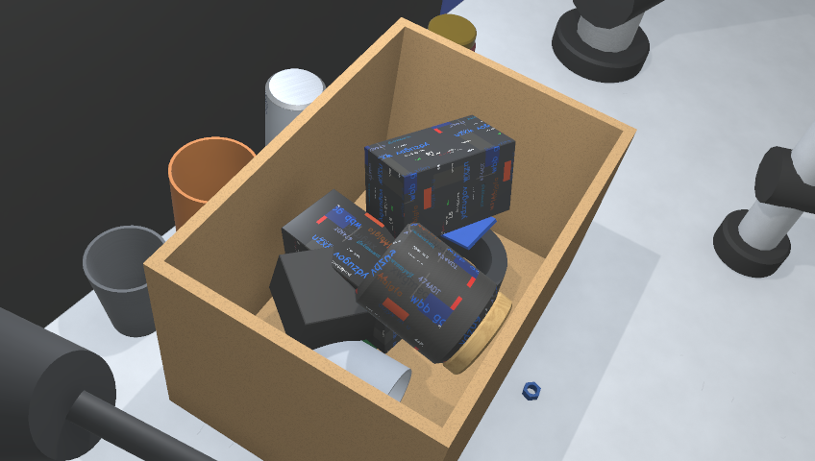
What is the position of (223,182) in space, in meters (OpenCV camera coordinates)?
(-0.200, -0.052, 0.893)

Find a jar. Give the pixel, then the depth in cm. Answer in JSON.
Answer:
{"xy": [433, 299], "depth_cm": 61.8}

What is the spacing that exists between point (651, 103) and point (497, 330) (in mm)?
641

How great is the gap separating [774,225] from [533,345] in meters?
0.308

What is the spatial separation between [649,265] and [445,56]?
355 mm

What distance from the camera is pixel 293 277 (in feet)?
2.266

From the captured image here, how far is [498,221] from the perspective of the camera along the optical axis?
941mm

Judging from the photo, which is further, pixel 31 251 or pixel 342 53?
pixel 342 53

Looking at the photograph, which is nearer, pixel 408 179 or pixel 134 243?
pixel 408 179

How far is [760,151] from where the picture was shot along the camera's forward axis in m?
1.114

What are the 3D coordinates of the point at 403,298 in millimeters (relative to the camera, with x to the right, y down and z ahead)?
(-3, 51, 619)

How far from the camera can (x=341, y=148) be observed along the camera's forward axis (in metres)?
0.831

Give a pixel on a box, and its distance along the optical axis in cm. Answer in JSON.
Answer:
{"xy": [440, 177], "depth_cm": 70.5}

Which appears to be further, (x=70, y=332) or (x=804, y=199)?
(x=804, y=199)

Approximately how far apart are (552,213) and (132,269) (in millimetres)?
440

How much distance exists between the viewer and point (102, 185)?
4.392ft

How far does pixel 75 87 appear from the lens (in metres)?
1.167

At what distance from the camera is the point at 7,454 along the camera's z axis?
29.3cm

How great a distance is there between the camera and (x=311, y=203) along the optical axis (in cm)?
83.1
